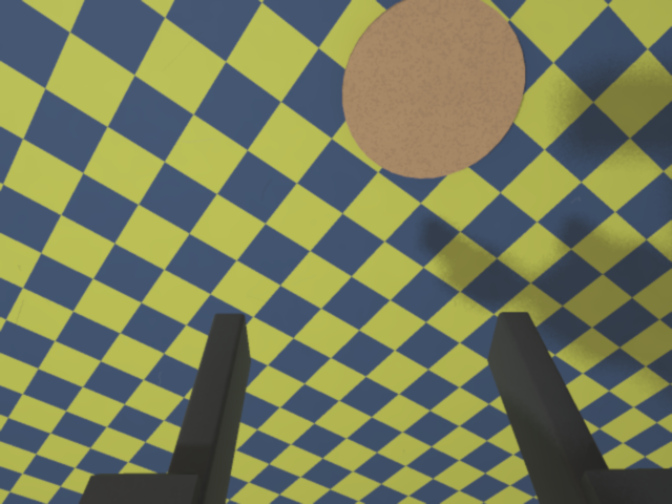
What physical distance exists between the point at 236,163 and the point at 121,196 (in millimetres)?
67

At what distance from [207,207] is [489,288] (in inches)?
6.95

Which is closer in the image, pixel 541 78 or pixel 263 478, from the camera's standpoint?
pixel 541 78

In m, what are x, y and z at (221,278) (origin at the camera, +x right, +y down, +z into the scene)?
(-0.069, 0.016, 0.295)

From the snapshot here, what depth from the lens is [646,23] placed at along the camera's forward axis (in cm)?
22.4

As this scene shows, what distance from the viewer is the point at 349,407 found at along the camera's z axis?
14.22 inches

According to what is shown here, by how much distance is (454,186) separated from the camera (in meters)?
0.266

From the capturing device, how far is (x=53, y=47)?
0.223 meters

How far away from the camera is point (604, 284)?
1.001 feet

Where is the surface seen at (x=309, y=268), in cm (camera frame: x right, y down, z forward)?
(-1.6, 1.0, 29.2)

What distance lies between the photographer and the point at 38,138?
9.65 inches

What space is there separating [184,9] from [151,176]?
85 mm

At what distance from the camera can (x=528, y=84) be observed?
23.7 cm

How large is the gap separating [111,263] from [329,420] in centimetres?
19.3

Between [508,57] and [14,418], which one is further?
[14,418]

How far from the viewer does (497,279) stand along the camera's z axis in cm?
30.1
